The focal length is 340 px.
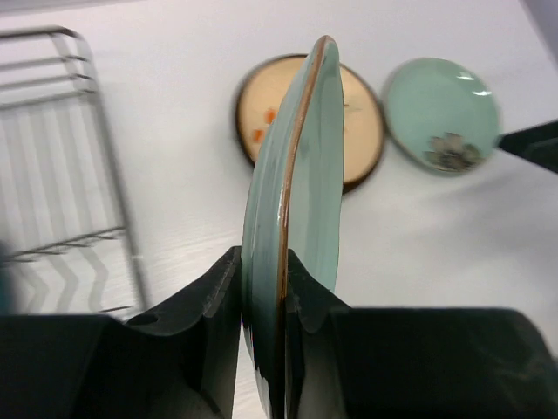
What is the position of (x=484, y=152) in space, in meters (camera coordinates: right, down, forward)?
(0.338, -0.101, 0.547)

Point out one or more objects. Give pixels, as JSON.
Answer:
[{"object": "pale mint round plate", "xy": [301, 175]}]

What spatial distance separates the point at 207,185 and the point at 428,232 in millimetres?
326

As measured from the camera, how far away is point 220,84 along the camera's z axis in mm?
495

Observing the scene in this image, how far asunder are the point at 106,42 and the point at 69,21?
5.9 centimetres

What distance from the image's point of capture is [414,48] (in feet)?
1.895

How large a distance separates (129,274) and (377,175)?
0.369 metres

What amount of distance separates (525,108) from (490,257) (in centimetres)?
28.8

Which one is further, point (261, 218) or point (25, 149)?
point (25, 149)

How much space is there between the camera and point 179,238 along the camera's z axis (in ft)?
1.428

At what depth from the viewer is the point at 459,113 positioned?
0.561m

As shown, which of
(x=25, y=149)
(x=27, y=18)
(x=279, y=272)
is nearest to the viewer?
(x=279, y=272)

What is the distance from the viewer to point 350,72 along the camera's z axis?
1.643ft

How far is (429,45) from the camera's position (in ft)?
1.920

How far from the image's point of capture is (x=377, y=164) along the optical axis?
48.1 centimetres

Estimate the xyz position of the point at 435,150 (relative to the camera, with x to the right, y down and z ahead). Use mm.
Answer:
(251, -101, 531)

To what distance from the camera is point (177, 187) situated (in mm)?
450

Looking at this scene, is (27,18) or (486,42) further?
(486,42)
